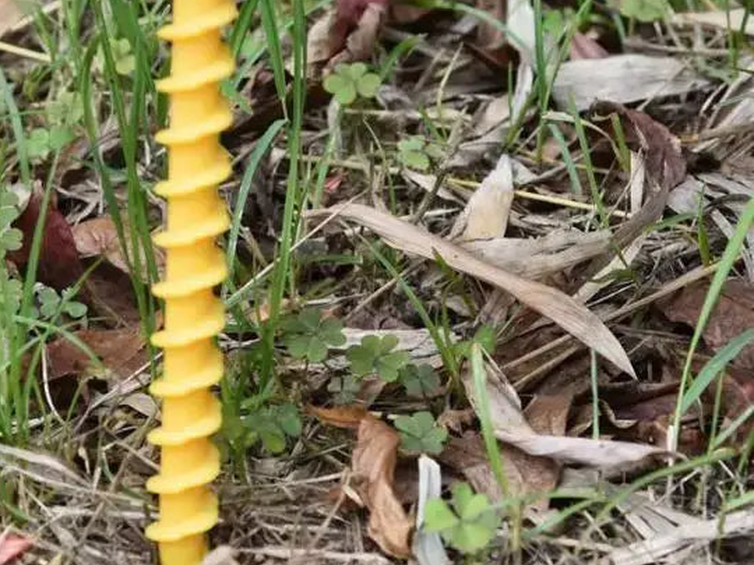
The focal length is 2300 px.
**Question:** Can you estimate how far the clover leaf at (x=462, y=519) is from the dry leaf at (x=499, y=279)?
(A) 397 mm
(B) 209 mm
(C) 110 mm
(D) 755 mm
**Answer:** C

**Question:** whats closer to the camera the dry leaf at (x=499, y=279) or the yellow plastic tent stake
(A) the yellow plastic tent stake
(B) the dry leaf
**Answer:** A

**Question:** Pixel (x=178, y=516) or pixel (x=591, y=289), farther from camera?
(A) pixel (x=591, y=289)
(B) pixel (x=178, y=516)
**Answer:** A

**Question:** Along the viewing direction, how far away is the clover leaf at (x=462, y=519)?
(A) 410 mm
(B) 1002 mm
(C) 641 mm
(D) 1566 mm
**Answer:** C

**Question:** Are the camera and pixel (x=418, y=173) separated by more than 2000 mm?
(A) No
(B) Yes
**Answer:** A

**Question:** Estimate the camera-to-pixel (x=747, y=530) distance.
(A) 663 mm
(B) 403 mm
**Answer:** A

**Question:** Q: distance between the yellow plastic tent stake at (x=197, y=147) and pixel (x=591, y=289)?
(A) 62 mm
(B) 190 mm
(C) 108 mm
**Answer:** B

